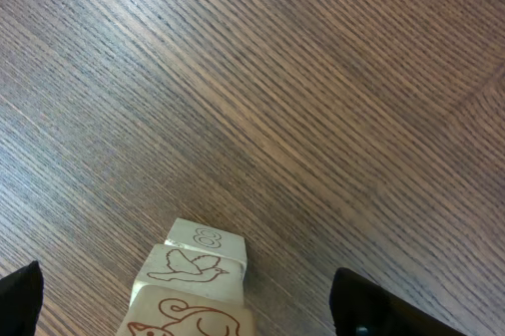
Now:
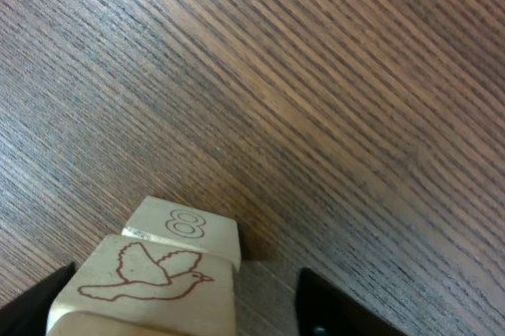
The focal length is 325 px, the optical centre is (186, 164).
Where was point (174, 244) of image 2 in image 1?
[200, 251]
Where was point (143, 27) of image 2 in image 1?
[176, 96]
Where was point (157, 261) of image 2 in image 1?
[191, 261]
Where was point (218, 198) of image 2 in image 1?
[229, 220]
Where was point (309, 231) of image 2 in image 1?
[299, 246]
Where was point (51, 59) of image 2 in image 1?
[108, 117]
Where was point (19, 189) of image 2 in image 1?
[79, 212]
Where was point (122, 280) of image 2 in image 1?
[171, 270]
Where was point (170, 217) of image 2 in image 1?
[195, 233]
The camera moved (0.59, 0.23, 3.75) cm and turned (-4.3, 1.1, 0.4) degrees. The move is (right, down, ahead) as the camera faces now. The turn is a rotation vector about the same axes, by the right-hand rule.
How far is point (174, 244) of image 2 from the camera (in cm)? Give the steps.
In image 1: (200, 251)
Lens distortion: small
With the camera's turn undone = (200, 251) rotated by (4.3, -1.1, -0.4) degrees = (194, 225)
Parallax in x = 194 - 174 = 20 px
Pixels from centre = 194 - 186 = 8 px
Depth = (focal length * move right - pixels from centre * move ahead) / parallax = (325 * 0.59 - 8 * 3.75) / 20 = (191.75 - 30) / 20 = 161.75 / 20 = 8.1 cm
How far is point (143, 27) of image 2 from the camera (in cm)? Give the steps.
In image 1: (176, 96)
Lens distortion: small
With the camera's turn undone = (176, 96) rotated by (4.3, -1.1, -0.4) degrees = (169, 70)
Parallax in y = 70 - 27 = 43 px
Pixels from centre = 70 - 164 = -94 px
Depth = (focal length * move down - pixels from centre * move ahead) / parallax = (325 * 0.23 - (-94) * 3.75) / 43 = (74.75 - (-352.5)) / 43 = 427.25 / 43 = 9.9 cm
